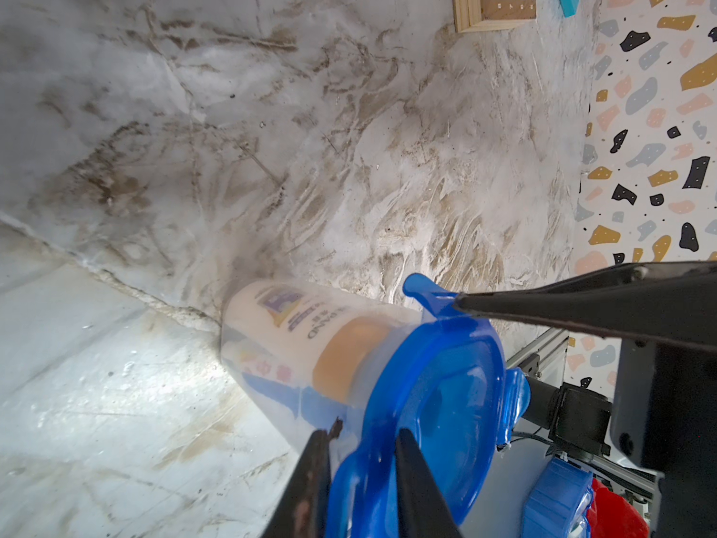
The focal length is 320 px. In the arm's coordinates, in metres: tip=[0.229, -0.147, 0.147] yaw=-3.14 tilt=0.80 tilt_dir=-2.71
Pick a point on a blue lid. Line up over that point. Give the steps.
Blue lid: pixel (449, 397)
Where the gripper would land: (366, 446)
Offset right in the image: about 0.041 m
Offset up in the image: about -0.002 m
Image right, in the arm's axes = (cos(yaw), sin(yaw)) = (cos(-3.14), sin(-3.14)) = (-1.000, -0.002)
Image up, in the arm's axes = (-sin(yaw), cos(yaw)) = (0.002, -1.000)
Move = offset right * image right + offset up * image up = 0.041 * (-1.000, -0.002) + (-0.002) * (0.002, -1.000) = (-0.041, 0.002) m
Goal = tip + move = (0.229, -0.147) + (-0.041, 0.002) = (0.188, -0.145) m
Distance to move = sqrt((-0.041)^2 + 0.002^2) = 0.041 m
Lined up to begin with (within 0.02 m)? 0.041 >= 0.02, so no
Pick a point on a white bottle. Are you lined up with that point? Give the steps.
White bottle: pixel (291, 333)
Where the gripper would land: (366, 446)
Offset right in the image: about 0.011 m (measured in the arm's xy plane; from this camera angle, the point appears left of the landing spot)
Offset up in the image: about 0.012 m
Image right, in the arm's axes = (cos(yaw), sin(yaw)) = (cos(-3.14), sin(-3.14)) = (-1.000, -0.002)
Image up, in the arm's axes = (-sin(yaw), cos(yaw)) = (0.002, -1.000)
Move = offset right * image right + offset up * image up = 0.011 * (-1.000, -0.002) + 0.012 * (0.002, -1.000) = (-0.011, -0.012) m
Goal = tip + move = (0.229, -0.147) + (-0.011, -0.012) = (0.218, -0.159) m
Distance to move = sqrt((-0.011)^2 + (-0.012)^2) = 0.016 m
Lined up (within 0.02 m)? 0.016 < 0.02, so yes
